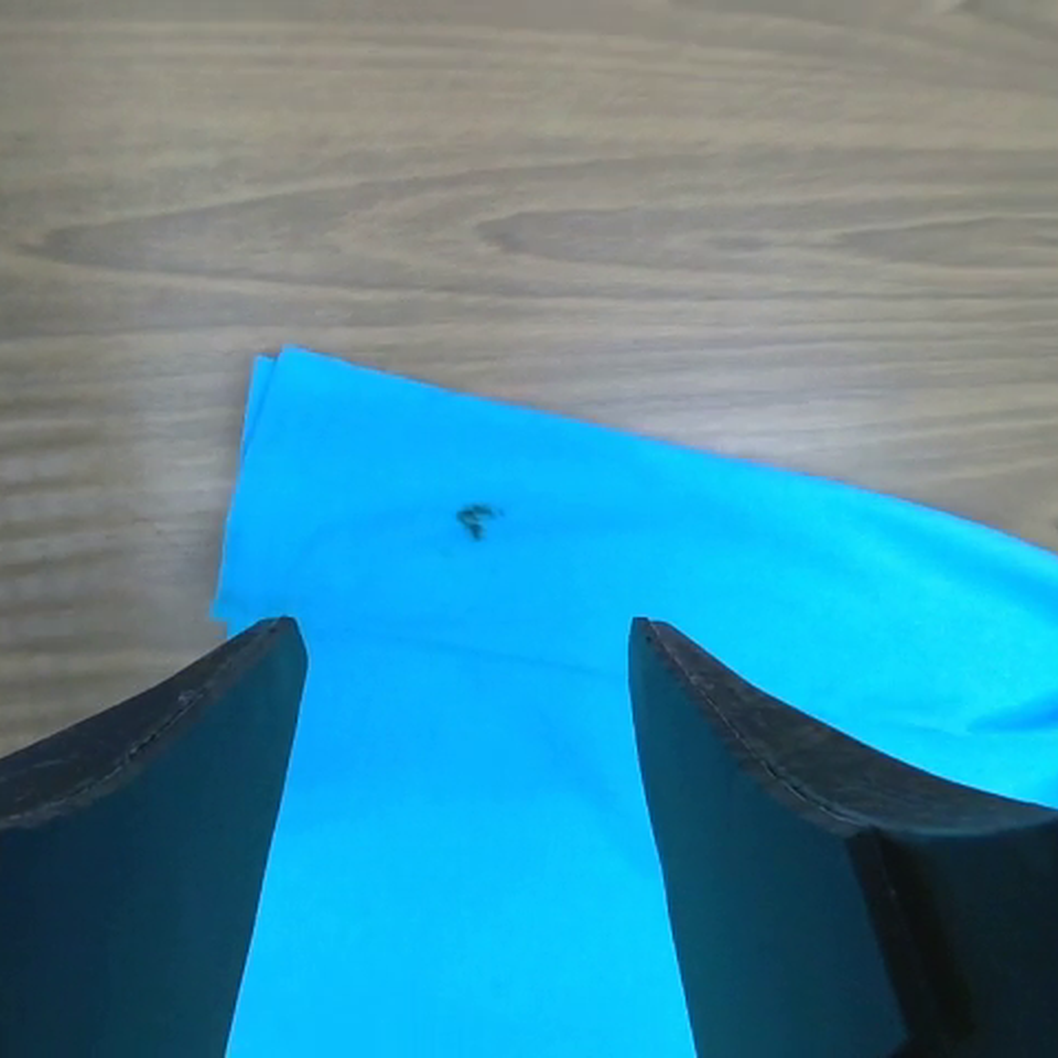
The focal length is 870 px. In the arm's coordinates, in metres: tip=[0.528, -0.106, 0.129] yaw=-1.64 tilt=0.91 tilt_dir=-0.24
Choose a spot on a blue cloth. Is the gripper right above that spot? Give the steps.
Blue cloth: at (463, 549)
Going straight down, the gripper lands at: (404, 601)
Offset right in the image ≈ 0.017 m
Offset up in the image ≈ 0.015 m
Image right, in the arm's axes = (cos(yaw), sin(yaw)) = (cos(-1.64), sin(-1.64)) = (-0.069, -0.998)
Image up, in the arm's axes = (-sin(yaw), cos(yaw)) = (0.998, -0.069)
Move = offset right * image right + offset up * image up = 0.017 * (-0.069, -0.998) + 0.015 * (0.998, -0.069) = (0.014, -0.018) m
New position = tip + move = (0.528, -0.106) + (0.014, -0.018) = (0.542, -0.124) m
Length of the move = sqrt(0.014^2 + (-0.018)^2) = 0.023 m
Lined up (within 0.02 m)? 0.023 >= 0.02, so no
